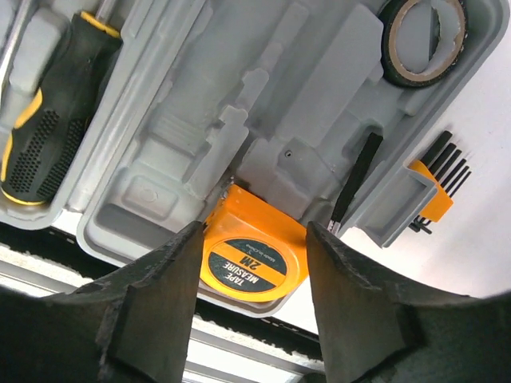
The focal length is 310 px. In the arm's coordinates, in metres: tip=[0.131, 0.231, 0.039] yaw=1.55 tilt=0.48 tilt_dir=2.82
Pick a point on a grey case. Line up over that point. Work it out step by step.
Grey case: at (263, 104)
Spot straight below the gripper: (254, 226)
Gap right in the picture ~ 0.008 m
Gap up in the picture ~ 0.054 m
Picture right, in the arm's axes = (cos(yaw), sin(yaw)) = (cos(1.55), sin(1.55)) = (0.021, 1.000)
Picture up, in the arm's axes = (-sin(yaw), cos(yaw)) = (-1.000, 0.021)
Move = gap right * picture right + gap up * picture up = 0.008 * (0.021, 1.000) + 0.054 * (-1.000, 0.021) = (-0.054, 0.009) m
New position = tip + move = (0.131, 0.231) + (-0.054, 0.009) = (0.077, 0.240) m
Length of the move = sqrt((-0.054)**2 + 0.009**2) = 0.055 m
Lined up already (within 0.02 m)? 0.055 >= 0.02, so no
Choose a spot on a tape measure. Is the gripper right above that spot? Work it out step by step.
Tape measure: at (252, 259)
Spot straight below the gripper: (254, 226)
Gap right in the picture ~ -0.001 m
Gap up in the picture ~ -0.019 m
Picture right, in the arm's axes = (cos(yaw), sin(yaw)) = (cos(1.55), sin(1.55)) = (0.021, 1.000)
Picture up, in the arm's axes = (-sin(yaw), cos(yaw)) = (-1.000, 0.021)
Move = gap right * picture right + gap up * picture up = -0.001 * (0.021, 1.000) + (-0.019) * (-1.000, 0.021) = (0.019, -0.001) m
New position = tip + move = (0.131, 0.231) + (0.019, -0.001) = (0.150, 0.230) m
Length of the move = sqrt(0.019**2 + (-0.001)**2) = 0.019 m
Lined up (within 0.02 m)? 0.019 < 0.02, so yes
